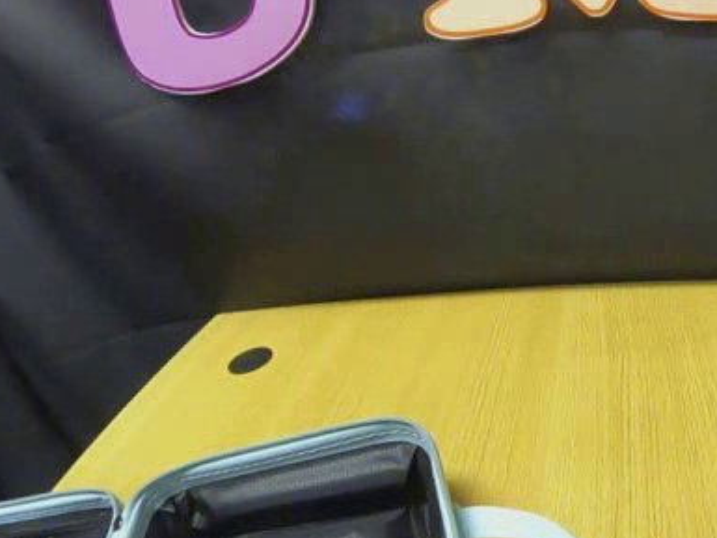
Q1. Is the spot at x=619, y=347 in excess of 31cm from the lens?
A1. Yes.

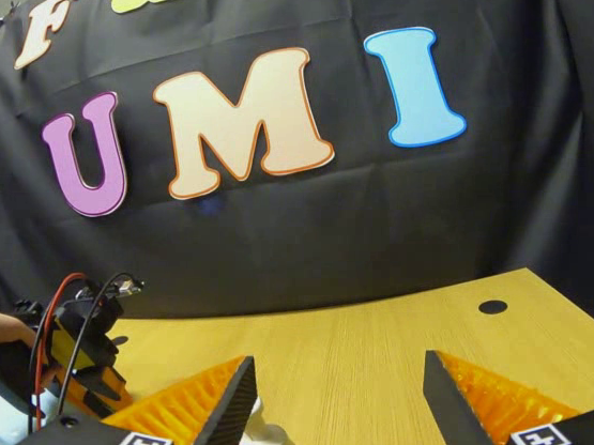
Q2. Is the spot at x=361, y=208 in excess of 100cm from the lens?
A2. No.

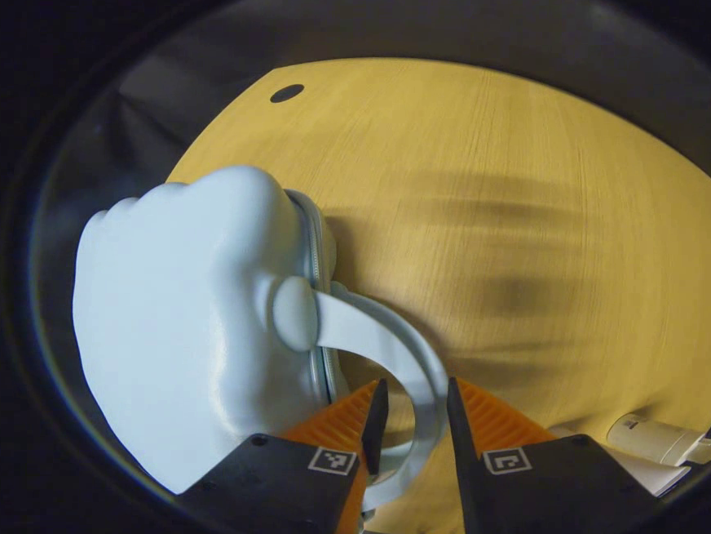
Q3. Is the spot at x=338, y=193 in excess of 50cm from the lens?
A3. No.

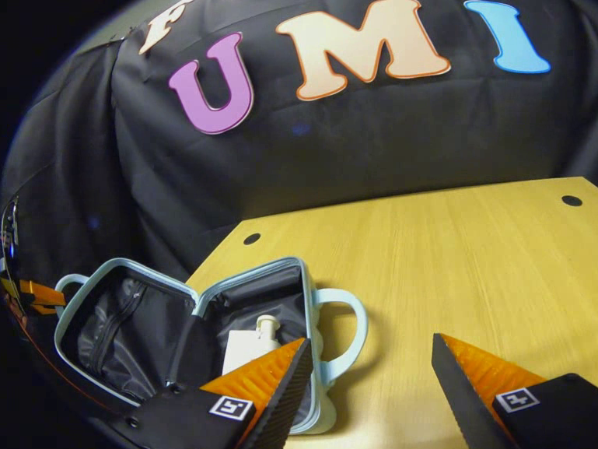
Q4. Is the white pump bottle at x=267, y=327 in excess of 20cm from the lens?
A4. Yes.

